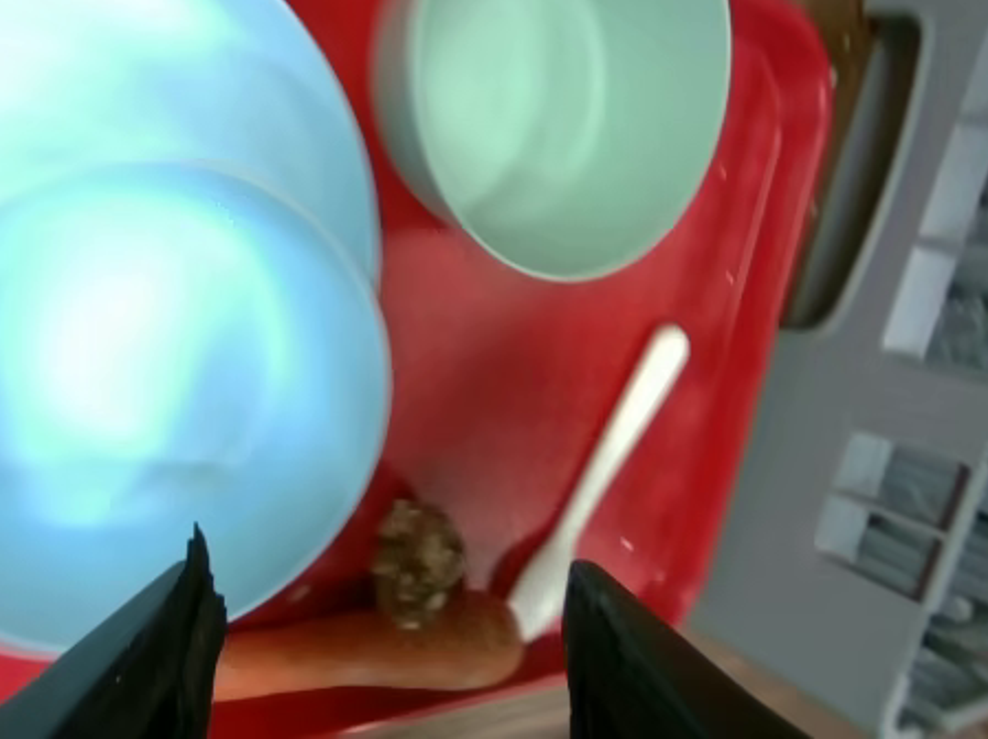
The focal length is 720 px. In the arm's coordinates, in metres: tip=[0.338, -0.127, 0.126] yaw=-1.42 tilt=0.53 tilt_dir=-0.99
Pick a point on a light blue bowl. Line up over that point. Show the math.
Light blue bowl: pixel (124, 377)
Spot straight below the gripper: (173, 360)
Offset right in the picture: about -0.014 m
Offset up in the picture: about -0.004 m
Picture right, in the arm's axes = (cos(yaw), sin(yaw)) = (cos(-1.42), sin(-1.42)) = (0.150, -0.989)
Picture up, in the arm's axes = (-sin(yaw), cos(yaw)) = (0.989, 0.150)
Move = offset right * picture right + offset up * picture up = -0.014 * (0.150, -0.989) + (-0.004) * (0.989, 0.150) = (-0.006, 0.013) m
Target = tip + move = (0.338, -0.127) + (-0.006, 0.013) = (0.332, -0.114) m
Distance to move = sqrt((-0.006)^2 + 0.013^2) = 0.014 m
Lined up to begin with (within 0.02 m)? 0.014 < 0.02, so yes
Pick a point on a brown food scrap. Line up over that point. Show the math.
Brown food scrap: pixel (419, 564)
Spot straight below the gripper: (173, 360)
Offset right in the picture: about 0.077 m
Offset up in the picture: about -0.080 m
Picture right, in the arm's axes = (cos(yaw), sin(yaw)) = (cos(-1.42), sin(-1.42)) = (0.150, -0.989)
Picture up, in the arm's axes = (-sin(yaw), cos(yaw)) = (0.989, 0.150)
Move = offset right * picture right + offset up * picture up = 0.077 * (0.150, -0.989) + (-0.080) * (0.989, 0.150) = (-0.068, -0.088) m
Target = tip + move = (0.338, -0.127) + (-0.068, -0.088) = (0.270, -0.215) m
Distance to move = sqrt((-0.068)^2 + (-0.088)^2) = 0.111 m
Lined up to begin with (within 0.02 m)? 0.111 >= 0.02, so no
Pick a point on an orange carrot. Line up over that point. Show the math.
Orange carrot: pixel (350, 649)
Spot straight below the gripper: (173, 360)
Offset right in the picture: about 0.050 m
Offset up in the picture: about -0.108 m
Picture right, in the arm's axes = (cos(yaw), sin(yaw)) = (cos(-1.42), sin(-1.42)) = (0.150, -0.989)
Picture up, in the arm's axes = (-sin(yaw), cos(yaw)) = (0.989, 0.150)
Move = offset right * picture right + offset up * picture up = 0.050 * (0.150, -0.989) + (-0.108) * (0.989, 0.150) = (-0.099, -0.066) m
Target = tip + move = (0.338, -0.127) + (-0.099, -0.066) = (0.239, -0.193) m
Distance to move = sqrt((-0.099)^2 + (-0.066)^2) = 0.119 m
Lined up to begin with (within 0.02 m)? 0.119 >= 0.02, so no
